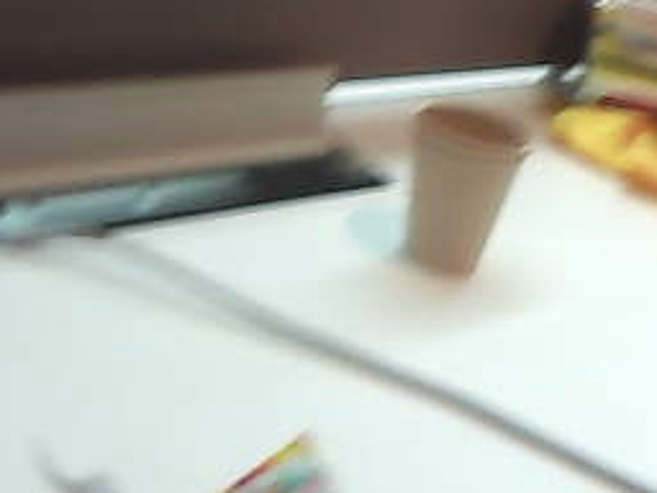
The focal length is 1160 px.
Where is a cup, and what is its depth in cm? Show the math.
Position in the image: (468, 150)
Edge pixels: (461, 276), (472, 109)
Size in pixels = √((472 - 461)² + (276 - 109)²) = 167 px
Real size ≈ 11.0 cm
Distance = focal length · real size / size in pixels = 1160 · 11.0 / 167 = 76.4 cm
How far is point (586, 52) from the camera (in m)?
1.09
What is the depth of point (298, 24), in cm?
89.1
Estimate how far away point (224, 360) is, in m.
0.62
